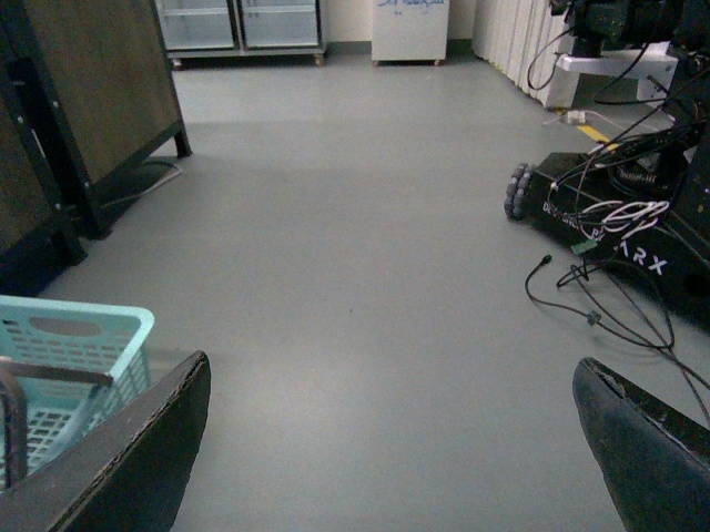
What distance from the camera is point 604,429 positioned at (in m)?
0.089

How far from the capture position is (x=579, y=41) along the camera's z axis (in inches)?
44.33

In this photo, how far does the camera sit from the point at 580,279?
99.6 cm

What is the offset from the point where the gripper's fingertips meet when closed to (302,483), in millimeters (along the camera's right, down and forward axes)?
(-84, 281, 528)

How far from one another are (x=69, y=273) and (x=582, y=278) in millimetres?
1219

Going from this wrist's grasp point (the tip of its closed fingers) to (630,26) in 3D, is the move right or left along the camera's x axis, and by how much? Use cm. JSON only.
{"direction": "right", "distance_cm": 52.9}

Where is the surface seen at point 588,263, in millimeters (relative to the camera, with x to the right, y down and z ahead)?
(534, -19, 1007)

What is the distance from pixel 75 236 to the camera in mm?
1126

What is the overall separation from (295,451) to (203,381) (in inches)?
25.22

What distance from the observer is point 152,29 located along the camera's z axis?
1.494 metres

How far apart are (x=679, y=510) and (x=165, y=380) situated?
9.3 centimetres

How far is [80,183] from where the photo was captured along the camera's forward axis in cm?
112.2

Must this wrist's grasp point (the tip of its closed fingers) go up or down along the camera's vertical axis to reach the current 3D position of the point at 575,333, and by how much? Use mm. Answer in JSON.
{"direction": "down", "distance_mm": 97}

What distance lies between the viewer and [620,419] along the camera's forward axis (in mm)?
84

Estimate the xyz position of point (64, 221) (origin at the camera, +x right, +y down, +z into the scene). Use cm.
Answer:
(-72.4, -12.6, 109.0)

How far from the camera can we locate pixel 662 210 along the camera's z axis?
0.852 metres

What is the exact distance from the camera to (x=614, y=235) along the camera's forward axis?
3.069 ft

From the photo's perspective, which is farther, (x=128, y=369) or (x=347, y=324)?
(x=347, y=324)

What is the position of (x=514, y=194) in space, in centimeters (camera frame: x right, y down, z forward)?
(43.1, -20.9, 119.6)

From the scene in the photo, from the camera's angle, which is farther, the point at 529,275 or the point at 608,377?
the point at 529,275

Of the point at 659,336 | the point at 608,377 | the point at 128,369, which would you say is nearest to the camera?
the point at 608,377

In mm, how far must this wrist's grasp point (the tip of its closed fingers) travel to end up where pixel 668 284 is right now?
963

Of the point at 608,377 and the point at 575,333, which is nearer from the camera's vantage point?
the point at 608,377

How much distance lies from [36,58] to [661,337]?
4.699ft

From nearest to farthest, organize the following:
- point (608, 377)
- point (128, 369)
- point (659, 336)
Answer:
point (608, 377) → point (128, 369) → point (659, 336)

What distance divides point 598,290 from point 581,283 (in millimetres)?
41

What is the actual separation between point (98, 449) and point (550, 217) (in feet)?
3.761
